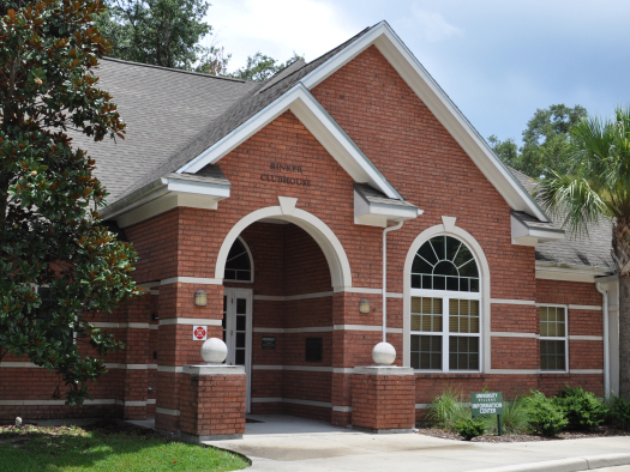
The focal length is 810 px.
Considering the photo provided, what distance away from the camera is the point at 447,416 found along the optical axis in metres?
15.1

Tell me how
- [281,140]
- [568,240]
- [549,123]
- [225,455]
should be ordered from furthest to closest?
[549,123]
[568,240]
[281,140]
[225,455]

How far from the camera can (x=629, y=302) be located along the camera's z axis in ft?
57.1

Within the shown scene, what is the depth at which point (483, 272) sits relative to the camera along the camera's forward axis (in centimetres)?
1690

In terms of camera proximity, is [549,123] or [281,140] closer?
[281,140]

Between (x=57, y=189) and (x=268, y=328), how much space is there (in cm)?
660

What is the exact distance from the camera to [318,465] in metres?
10.5

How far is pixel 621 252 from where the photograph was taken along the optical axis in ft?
57.1

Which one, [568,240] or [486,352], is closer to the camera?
[486,352]

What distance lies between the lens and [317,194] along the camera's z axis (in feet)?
47.8

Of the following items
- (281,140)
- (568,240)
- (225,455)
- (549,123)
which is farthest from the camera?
(549,123)

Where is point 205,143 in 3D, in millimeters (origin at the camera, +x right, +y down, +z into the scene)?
(-1946, -1657, 14425)

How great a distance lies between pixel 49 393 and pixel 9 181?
4655 mm

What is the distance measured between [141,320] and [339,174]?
4.61 m

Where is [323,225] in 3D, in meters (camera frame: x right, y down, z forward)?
(0.15, -0.18, 14.55)

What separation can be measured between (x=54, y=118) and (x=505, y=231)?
9.60 metres

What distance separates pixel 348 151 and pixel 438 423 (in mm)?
5365

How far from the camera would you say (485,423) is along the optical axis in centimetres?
1437

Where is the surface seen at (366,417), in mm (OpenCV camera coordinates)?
(890, 3141, 14057)

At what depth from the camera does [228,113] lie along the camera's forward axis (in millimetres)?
17179

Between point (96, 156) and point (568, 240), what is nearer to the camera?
point (96, 156)

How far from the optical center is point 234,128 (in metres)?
13.6

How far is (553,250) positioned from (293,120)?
828 cm
